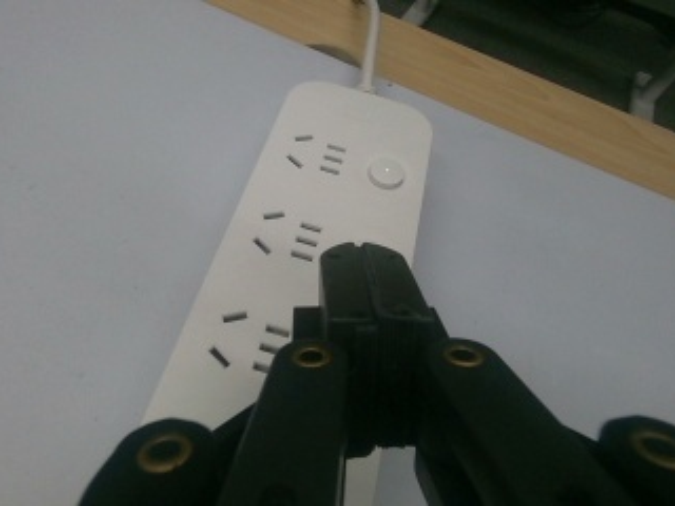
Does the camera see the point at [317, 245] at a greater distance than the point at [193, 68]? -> No.
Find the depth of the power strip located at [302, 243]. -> 16.2 cm.
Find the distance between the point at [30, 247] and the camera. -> 17.2 cm.
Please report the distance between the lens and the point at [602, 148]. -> 29.6 cm.
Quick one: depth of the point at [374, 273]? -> 9.0 cm.
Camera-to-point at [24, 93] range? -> 21.2 cm.
